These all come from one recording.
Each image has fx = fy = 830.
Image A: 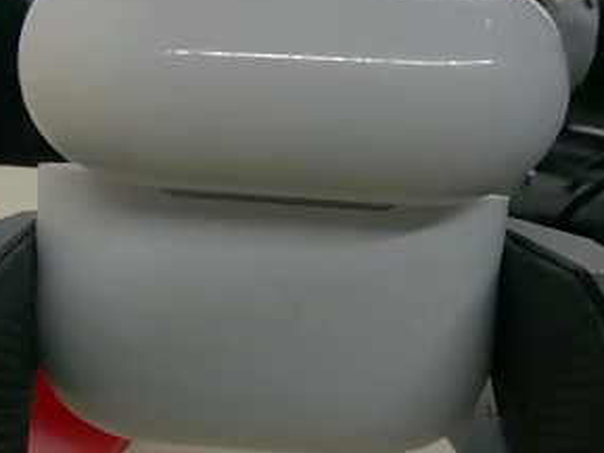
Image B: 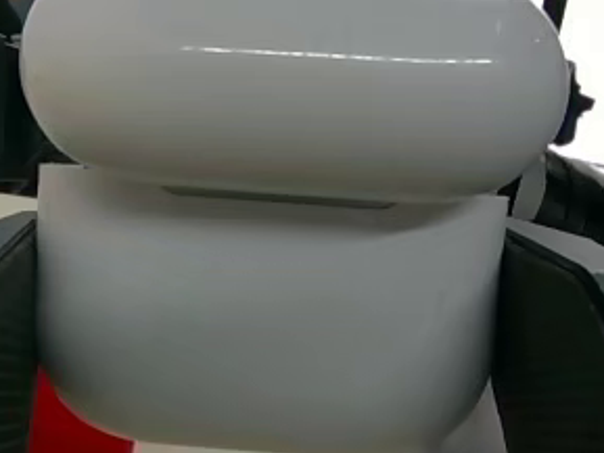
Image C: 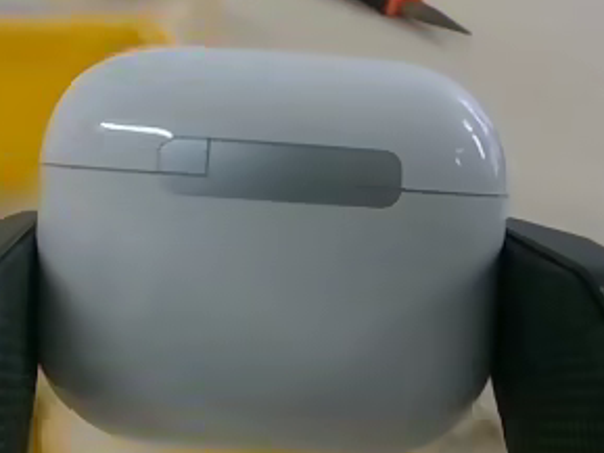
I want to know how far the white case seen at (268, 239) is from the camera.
8.7 centimeters
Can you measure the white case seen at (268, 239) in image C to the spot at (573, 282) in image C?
3.0 centimeters
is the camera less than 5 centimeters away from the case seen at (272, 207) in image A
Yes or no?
no
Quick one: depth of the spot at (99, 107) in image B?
7.6 centimeters
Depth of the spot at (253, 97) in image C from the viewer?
8.5 centimeters
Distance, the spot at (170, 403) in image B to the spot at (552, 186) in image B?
22.4 centimeters
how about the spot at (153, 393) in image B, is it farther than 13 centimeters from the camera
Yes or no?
no
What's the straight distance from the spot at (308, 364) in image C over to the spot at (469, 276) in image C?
1.9 centimeters
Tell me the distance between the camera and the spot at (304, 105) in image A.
7.7 centimeters
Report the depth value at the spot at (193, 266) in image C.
8.6 centimeters
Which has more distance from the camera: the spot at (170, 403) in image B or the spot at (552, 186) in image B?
the spot at (552, 186) in image B
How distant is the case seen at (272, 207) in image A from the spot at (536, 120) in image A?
2.7 centimeters
